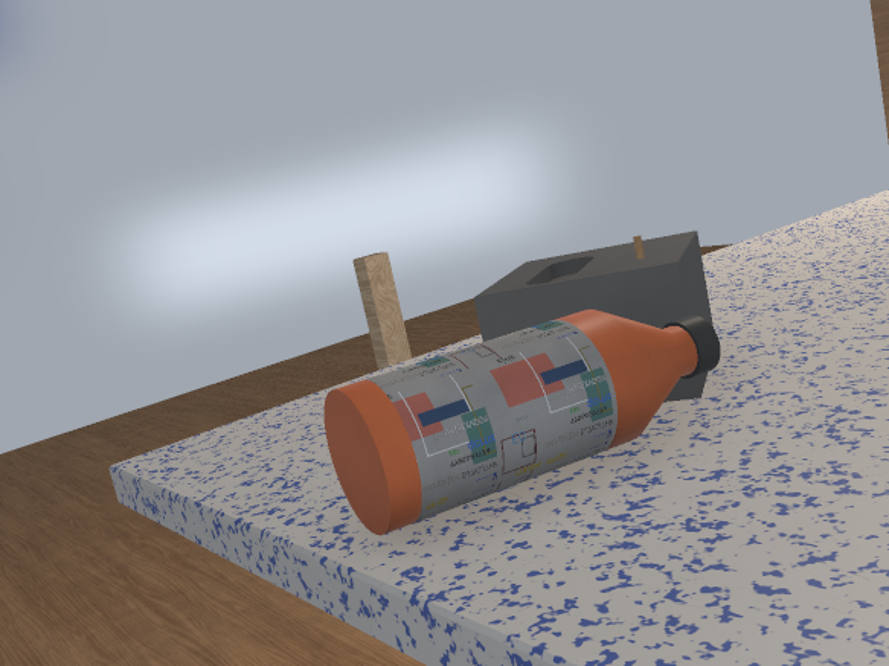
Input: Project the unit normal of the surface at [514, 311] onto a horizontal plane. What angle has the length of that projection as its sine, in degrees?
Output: 90°
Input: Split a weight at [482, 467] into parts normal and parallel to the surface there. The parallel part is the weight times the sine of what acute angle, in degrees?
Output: 70°
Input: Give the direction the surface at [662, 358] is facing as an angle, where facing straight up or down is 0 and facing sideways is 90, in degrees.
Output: 78°
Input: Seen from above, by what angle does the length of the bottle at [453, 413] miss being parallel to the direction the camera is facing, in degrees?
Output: 64°
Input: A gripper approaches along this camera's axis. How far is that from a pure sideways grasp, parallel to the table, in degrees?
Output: 10°
